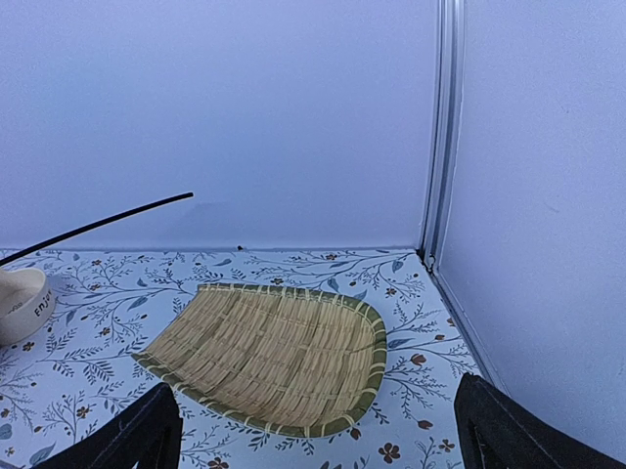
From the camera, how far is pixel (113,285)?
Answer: 39.8 cm
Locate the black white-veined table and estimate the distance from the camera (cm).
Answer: I can't see the black white-veined table here.
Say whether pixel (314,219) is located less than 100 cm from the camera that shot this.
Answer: yes
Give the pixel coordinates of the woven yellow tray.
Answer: (274,357)
